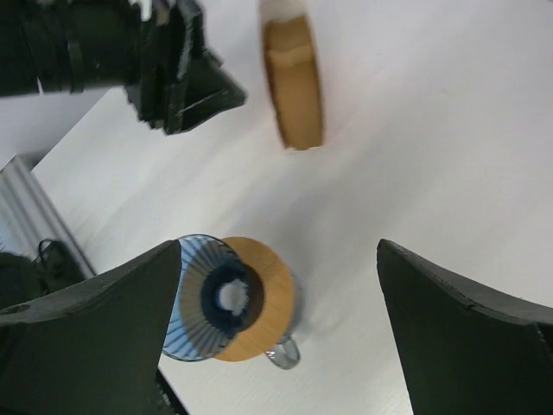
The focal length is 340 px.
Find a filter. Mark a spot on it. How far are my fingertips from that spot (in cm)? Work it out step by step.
Where the fingertips would meet: at (277, 248), depth ≈ 14.9 cm
Filter: at (212, 302), depth ≈ 33.0 cm
Ahead = object depth − fingertip depth = 33.0 − 14.9 = 18.1 cm
Right of the fingertips ≈ -6.5 cm
Down from the fingertips ≈ 7.3 cm
Distance = √(ahead² + right² + down²) = √(18.1² + (-6.5)² + 7.3²) = 20.6 cm
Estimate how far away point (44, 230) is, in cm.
55.9
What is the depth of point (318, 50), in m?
0.510
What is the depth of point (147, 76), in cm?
22.6
